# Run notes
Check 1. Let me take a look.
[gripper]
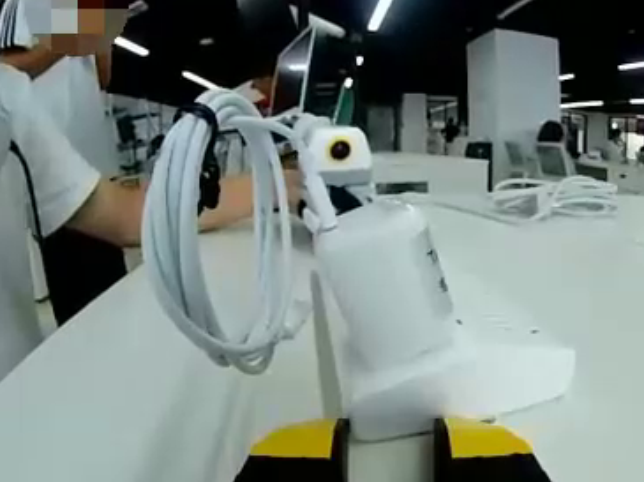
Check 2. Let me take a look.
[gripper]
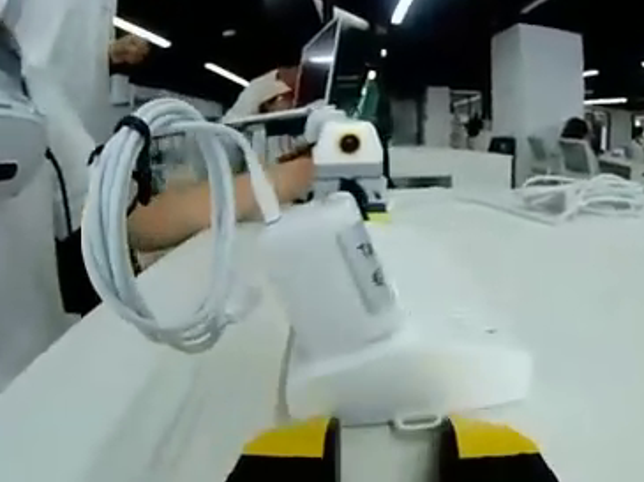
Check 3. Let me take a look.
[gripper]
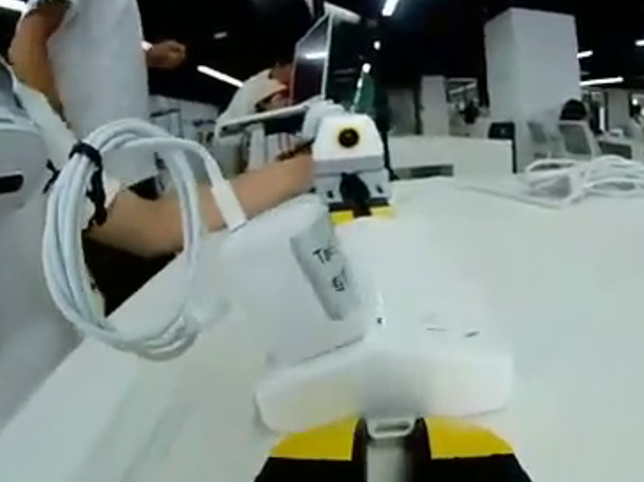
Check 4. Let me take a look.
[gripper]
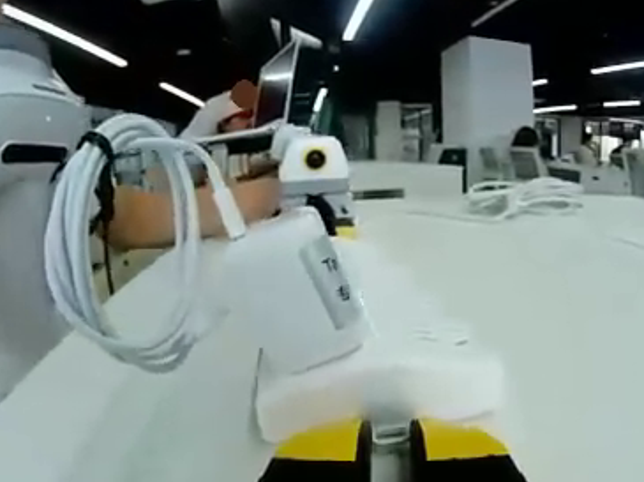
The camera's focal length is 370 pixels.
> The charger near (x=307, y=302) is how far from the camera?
Roughly 11.6 cm
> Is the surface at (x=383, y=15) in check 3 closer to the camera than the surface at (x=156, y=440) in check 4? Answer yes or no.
No
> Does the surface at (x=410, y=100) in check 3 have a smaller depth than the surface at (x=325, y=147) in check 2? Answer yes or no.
No
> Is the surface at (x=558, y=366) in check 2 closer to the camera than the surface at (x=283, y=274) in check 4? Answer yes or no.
No
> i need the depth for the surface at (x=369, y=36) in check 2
Roughly 175.5 cm
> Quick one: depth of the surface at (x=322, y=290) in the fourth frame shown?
Roughly 11.6 cm
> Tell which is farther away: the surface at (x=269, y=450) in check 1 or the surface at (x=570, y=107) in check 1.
The surface at (x=570, y=107) in check 1
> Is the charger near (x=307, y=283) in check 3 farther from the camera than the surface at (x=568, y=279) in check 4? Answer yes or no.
No
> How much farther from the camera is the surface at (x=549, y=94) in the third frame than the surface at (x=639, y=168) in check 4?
251.5 cm
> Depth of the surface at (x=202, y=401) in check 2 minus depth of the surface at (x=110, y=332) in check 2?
Roughly -7.5 cm
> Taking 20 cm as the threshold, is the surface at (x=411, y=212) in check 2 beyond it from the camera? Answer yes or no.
Yes
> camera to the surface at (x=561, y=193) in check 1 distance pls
Roughly 48.3 cm
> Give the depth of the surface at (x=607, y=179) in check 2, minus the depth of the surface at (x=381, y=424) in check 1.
34.2 cm
